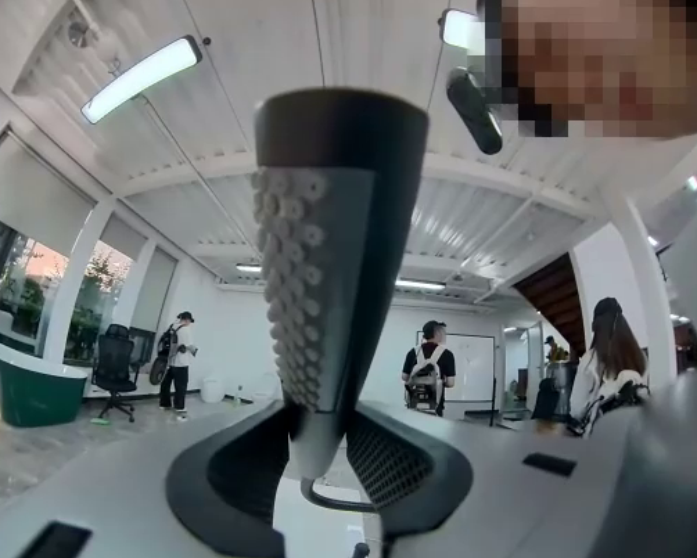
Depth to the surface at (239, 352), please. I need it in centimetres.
Looks like 392.3 centimetres.
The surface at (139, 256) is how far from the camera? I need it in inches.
89.8 inches.
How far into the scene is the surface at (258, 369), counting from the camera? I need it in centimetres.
It's 384.0 centimetres away.
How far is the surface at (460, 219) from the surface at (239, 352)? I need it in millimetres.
Best guess: 4594 millimetres.
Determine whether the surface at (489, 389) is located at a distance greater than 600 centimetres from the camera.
no
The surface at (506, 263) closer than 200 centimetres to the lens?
no
